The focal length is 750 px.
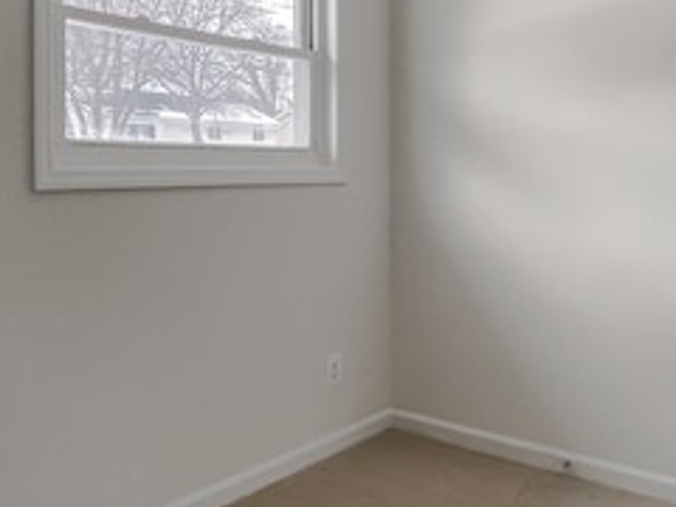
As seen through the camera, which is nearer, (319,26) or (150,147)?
(150,147)

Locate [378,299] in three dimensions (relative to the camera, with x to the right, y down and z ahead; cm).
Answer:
(19, 19, 343)

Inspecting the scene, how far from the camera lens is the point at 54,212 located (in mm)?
2216

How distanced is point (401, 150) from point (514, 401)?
1182 mm

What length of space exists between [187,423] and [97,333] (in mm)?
493

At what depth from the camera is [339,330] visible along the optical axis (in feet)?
10.6

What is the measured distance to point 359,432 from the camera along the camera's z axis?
3.38 metres

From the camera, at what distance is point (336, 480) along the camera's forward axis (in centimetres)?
300

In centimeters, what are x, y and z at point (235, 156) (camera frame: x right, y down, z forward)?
(-37, -37, 273)

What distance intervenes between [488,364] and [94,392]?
1.60m

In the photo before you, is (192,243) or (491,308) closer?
(192,243)

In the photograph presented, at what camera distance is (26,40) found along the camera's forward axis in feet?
6.92

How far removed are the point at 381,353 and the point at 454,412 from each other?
414mm

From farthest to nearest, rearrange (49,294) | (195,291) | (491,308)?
(491,308) > (195,291) > (49,294)

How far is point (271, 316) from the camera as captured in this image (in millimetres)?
2927

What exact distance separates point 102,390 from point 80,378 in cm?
9

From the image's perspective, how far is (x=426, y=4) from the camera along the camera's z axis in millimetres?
3187

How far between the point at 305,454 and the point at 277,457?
155 millimetres

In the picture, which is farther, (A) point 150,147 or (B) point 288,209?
(B) point 288,209

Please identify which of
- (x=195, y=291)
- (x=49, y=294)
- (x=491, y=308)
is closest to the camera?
(x=49, y=294)

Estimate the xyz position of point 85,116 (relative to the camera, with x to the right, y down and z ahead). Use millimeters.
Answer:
(-770, -433, 2330)

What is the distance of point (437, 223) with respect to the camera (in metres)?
3.30

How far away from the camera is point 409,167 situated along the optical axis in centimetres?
337
